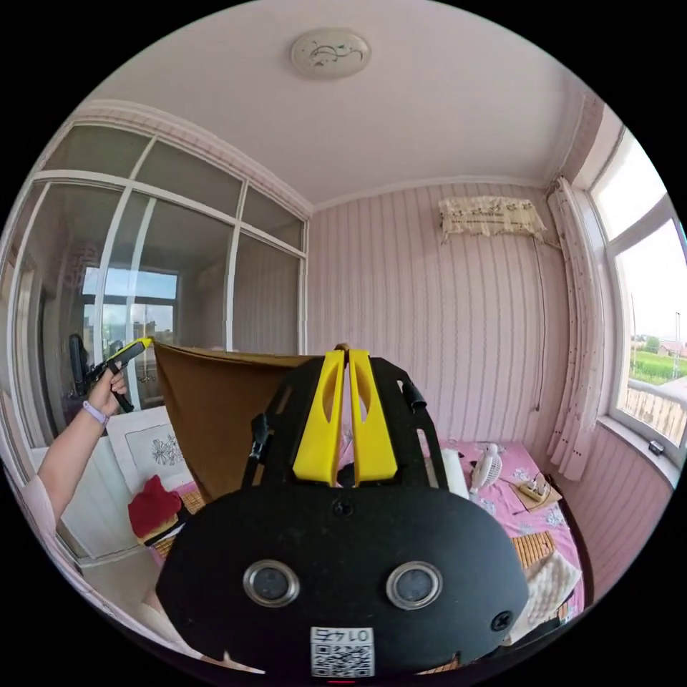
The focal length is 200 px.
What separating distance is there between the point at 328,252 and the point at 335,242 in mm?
144

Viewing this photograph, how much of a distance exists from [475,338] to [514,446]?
3.395 feet

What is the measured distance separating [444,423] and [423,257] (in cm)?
150.9

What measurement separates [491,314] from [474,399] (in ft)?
2.414

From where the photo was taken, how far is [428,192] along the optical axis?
1.535 metres

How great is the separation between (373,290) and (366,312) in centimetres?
21.9

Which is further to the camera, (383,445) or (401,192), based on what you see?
(401,192)

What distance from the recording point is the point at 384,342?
184.7cm

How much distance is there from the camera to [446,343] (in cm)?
159.3

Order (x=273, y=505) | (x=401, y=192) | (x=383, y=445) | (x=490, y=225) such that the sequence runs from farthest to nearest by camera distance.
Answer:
(x=401, y=192), (x=490, y=225), (x=383, y=445), (x=273, y=505)

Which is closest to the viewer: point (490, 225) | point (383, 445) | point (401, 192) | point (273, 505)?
point (273, 505)

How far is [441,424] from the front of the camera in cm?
163.3

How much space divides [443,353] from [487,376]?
441 mm

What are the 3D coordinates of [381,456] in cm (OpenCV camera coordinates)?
(1.2, 3.5, 6.1)

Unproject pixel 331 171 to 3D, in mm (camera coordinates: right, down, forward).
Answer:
(-131, -1725, 1466)

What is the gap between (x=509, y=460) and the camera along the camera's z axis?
108.4 centimetres

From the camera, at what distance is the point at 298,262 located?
2.088 metres

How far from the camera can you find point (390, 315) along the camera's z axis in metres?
1.807

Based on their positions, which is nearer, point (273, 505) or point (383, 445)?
point (273, 505)

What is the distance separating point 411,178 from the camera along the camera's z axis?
151.3cm

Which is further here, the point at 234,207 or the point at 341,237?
the point at 341,237

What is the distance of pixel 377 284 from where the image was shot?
1842 mm

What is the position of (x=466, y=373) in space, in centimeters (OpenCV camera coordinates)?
(103.5, 19.1, 151.7)
